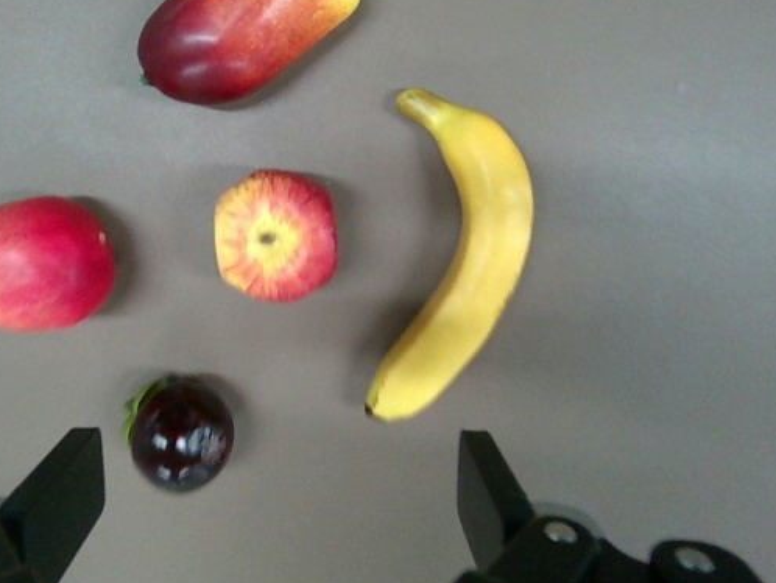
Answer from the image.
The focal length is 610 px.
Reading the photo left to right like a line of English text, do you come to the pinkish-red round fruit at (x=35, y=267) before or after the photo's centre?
Before
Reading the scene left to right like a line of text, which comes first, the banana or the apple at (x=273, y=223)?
The apple
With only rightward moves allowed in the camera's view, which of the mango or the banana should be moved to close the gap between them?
The mango
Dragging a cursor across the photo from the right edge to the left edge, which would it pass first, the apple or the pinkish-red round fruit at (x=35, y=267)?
The apple
